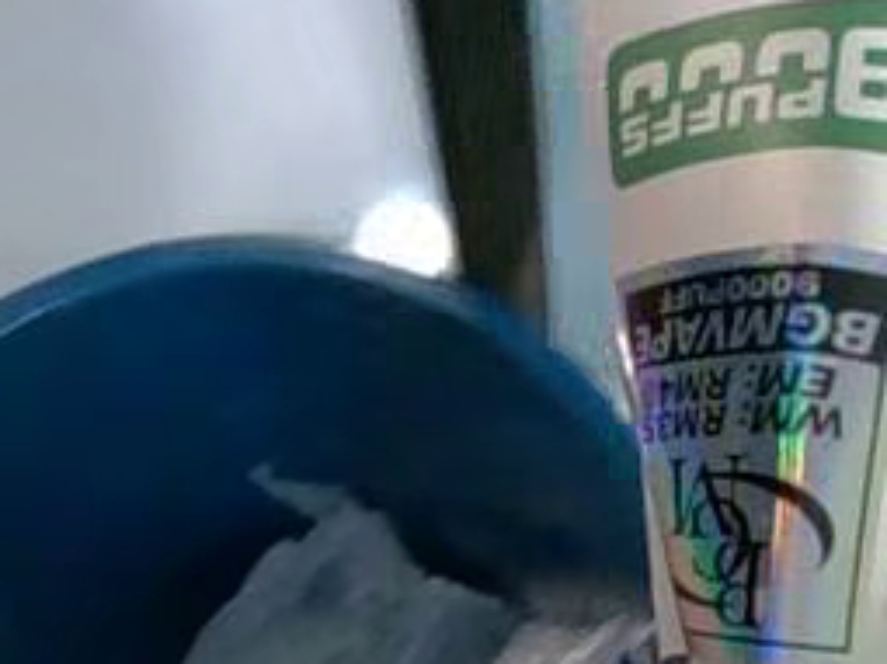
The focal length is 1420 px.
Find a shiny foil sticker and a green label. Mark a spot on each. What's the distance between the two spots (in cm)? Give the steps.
Shiny foil sticker: at (766, 345), depth ≈ 6.9 cm
Green label: at (791, 74), depth ≈ 6.7 cm
Gap across the image ≈ 1.3 cm
Depth gap = 6.9 − 6.7 = 0.2 cm
Straight-line distance = √(gap across the image² + depth gap²) = √(1.3² + 0.2²) = 1.3 cm
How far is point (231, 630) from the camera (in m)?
0.608
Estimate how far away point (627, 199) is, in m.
0.073
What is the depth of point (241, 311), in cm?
48.1
